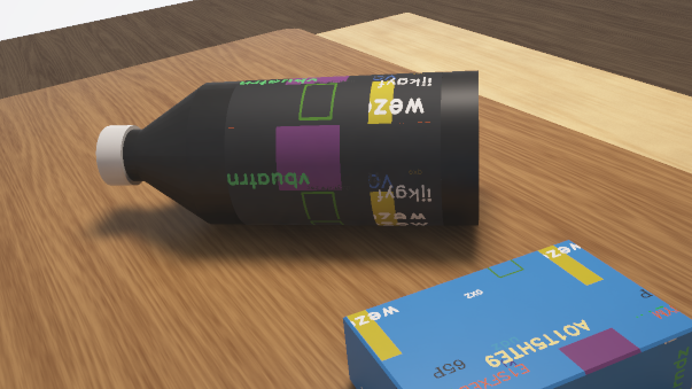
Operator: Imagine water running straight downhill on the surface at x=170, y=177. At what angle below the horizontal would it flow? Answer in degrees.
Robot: 88 deg
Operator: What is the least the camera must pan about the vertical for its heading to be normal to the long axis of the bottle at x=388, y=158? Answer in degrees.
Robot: 9 deg
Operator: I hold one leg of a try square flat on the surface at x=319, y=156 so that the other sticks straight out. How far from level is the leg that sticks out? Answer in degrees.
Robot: 20 deg
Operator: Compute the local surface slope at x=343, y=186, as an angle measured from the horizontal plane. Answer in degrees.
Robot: 89 deg
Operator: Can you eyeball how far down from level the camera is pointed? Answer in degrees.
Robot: 27 deg
